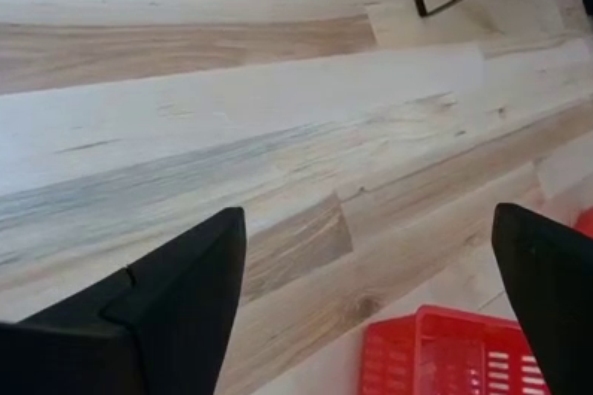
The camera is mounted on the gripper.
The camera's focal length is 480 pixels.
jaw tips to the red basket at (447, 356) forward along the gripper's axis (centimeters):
18
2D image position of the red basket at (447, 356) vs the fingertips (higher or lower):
lower
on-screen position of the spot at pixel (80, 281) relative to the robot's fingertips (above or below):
below
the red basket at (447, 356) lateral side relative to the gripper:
right
